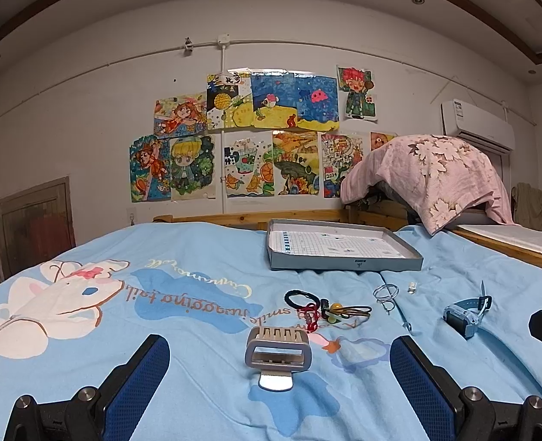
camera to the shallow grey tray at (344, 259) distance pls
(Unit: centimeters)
51.4 cm.
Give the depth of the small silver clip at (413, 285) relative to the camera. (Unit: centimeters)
43.6 cm.
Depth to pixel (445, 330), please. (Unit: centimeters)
27.6 cm.
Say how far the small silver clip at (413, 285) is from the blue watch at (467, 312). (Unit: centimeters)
17.5 cm.
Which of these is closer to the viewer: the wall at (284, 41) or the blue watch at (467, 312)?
The blue watch.
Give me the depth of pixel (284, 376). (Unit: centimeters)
22.0 cm.
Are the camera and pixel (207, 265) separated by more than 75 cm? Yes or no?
No.
